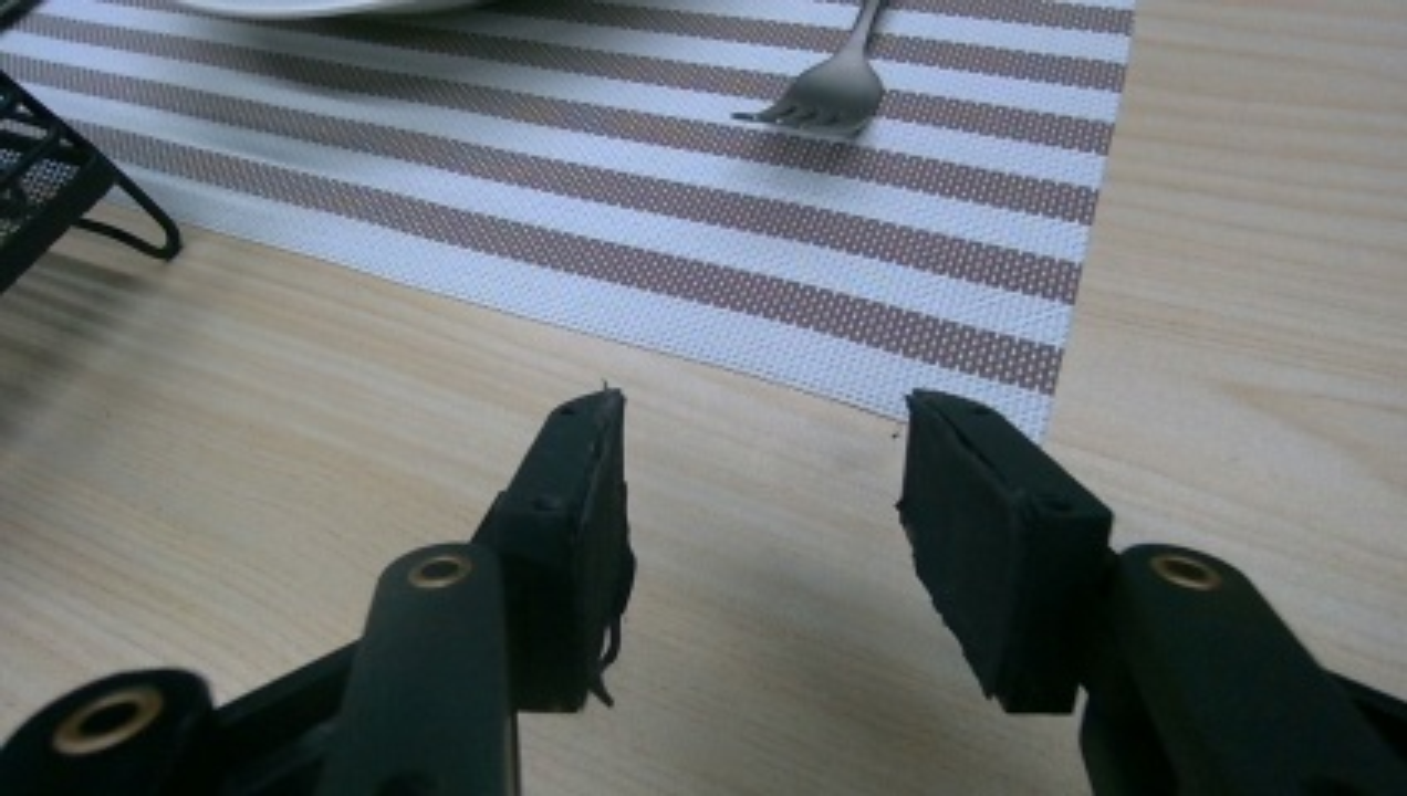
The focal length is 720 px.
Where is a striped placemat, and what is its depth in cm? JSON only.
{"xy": [496, 154], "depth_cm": 19.6}
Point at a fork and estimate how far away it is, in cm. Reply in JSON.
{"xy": [827, 104], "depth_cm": 18.0}
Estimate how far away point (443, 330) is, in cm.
16.8
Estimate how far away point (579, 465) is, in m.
0.08
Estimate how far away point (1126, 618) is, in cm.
6.1
